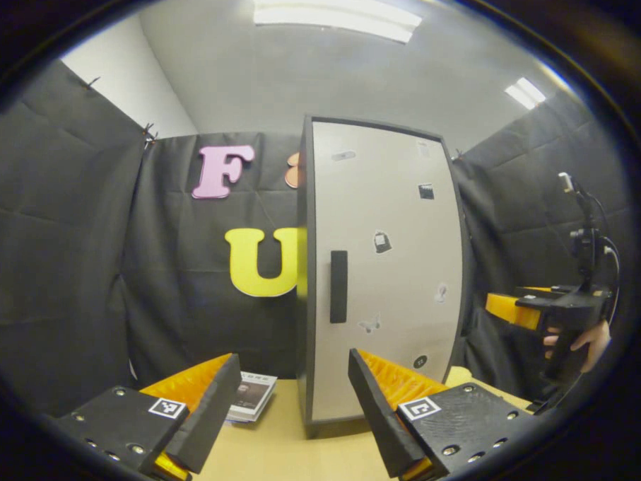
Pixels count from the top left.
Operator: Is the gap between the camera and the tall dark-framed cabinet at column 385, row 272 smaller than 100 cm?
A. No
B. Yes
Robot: B
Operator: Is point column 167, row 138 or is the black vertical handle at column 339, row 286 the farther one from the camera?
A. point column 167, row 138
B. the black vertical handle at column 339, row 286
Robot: A
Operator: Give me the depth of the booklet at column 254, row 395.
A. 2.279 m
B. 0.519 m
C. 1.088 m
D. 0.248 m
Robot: B
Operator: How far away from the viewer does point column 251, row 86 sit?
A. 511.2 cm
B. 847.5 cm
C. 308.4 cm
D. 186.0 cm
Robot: D
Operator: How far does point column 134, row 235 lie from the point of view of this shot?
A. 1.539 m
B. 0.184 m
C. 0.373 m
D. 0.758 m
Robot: D
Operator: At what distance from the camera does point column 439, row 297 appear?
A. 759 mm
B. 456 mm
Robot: B
